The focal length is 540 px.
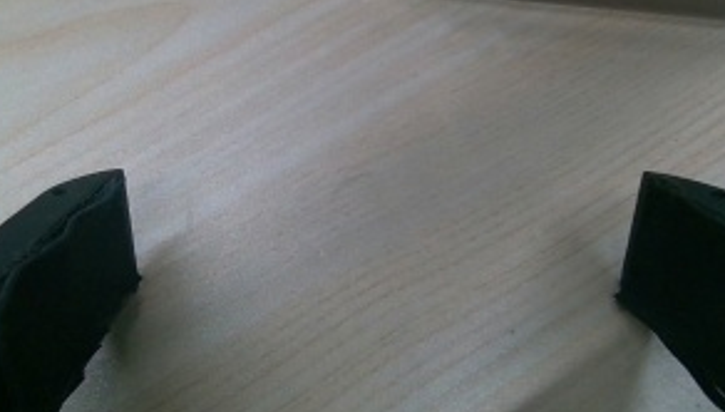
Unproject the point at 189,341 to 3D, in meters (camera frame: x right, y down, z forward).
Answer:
(-0.032, 0.025, 0.099)

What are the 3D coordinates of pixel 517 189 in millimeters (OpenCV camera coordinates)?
(32, -3, 113)

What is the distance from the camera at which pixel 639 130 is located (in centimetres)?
12.0

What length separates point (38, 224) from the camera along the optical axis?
2.70 inches

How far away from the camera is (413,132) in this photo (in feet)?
0.383

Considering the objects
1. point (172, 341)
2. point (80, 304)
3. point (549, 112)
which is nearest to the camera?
point (80, 304)

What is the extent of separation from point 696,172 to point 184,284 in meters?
0.107

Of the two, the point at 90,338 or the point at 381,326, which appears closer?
the point at 90,338

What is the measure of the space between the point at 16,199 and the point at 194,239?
0.128ft

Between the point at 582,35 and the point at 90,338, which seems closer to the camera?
the point at 90,338

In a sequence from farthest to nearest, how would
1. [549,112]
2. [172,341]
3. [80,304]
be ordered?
[549,112] → [172,341] → [80,304]

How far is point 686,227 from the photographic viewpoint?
0.077m

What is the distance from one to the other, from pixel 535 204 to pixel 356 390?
2.01 inches

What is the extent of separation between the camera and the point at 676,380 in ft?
0.332

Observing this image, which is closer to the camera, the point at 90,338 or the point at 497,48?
the point at 90,338

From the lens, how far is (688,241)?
77mm

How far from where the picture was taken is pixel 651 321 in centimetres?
9.3

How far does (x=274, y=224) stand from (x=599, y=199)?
67mm

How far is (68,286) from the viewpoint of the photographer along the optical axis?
0.229 ft

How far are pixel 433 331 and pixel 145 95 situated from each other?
0.080 metres

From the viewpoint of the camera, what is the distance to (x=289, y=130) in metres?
0.116

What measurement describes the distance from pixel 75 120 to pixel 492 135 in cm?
9.1

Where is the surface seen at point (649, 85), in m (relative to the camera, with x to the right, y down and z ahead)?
(0.065, -0.027, 0.124)
